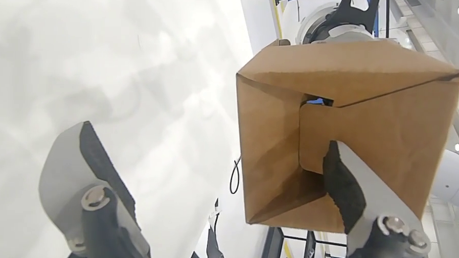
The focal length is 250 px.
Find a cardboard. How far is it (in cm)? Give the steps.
Pixel: (396, 97)
Edge pixels: (240, 137), (447, 135)
Apparent span = sqrt((447 - 240)^2 + (137 - 135)^2) = 207 px
True span: about 9.7 cm
Depth = focal length * true span / apparent span = 250 * 9.7 / 207 = 11.7 cm
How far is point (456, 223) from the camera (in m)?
4.346
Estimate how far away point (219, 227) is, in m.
1.632
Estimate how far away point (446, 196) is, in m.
0.415
